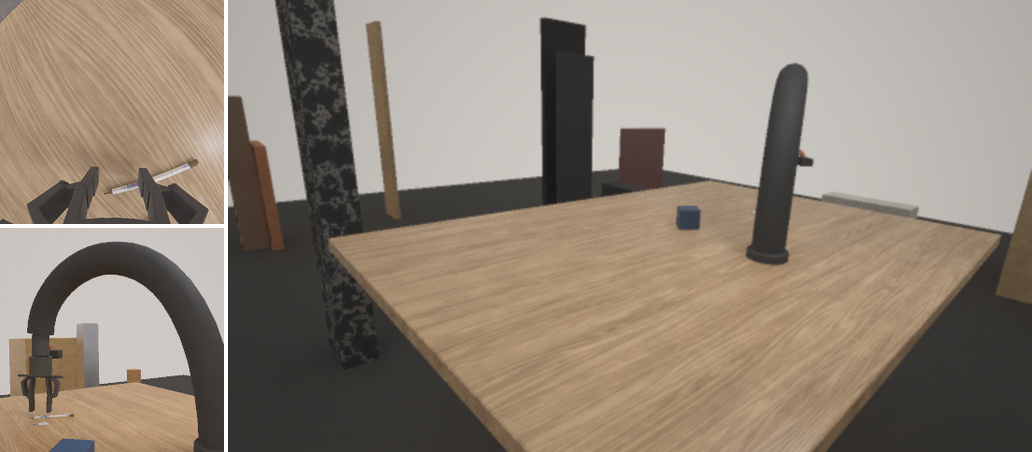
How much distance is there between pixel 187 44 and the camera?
0.143m

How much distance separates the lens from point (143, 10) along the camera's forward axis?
148 mm

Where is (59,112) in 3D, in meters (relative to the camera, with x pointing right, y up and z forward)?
(-0.061, -0.001, 0.156)

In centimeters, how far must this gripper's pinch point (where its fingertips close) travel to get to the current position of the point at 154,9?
20.5

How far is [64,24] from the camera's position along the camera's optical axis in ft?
0.515

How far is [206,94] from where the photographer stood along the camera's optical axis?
0.142 meters

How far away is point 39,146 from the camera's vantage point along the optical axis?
0.159m

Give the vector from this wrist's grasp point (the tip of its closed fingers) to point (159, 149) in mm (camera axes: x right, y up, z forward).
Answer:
(46, 25, 10)

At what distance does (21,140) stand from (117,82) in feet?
0.476

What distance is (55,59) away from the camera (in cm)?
15.7

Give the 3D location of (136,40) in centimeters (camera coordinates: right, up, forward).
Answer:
(2.7, 8.3, 14.9)

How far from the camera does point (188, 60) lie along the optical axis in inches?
5.65

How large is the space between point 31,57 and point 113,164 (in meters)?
0.171

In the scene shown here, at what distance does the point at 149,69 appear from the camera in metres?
0.148

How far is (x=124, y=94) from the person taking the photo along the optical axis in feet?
0.492

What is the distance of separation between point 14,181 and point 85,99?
0.170 metres

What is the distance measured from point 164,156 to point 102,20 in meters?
0.177

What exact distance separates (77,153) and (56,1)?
21.8cm

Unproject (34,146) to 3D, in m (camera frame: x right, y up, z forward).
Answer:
(-0.099, -0.044, 0.160)

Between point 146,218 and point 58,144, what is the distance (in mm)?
149
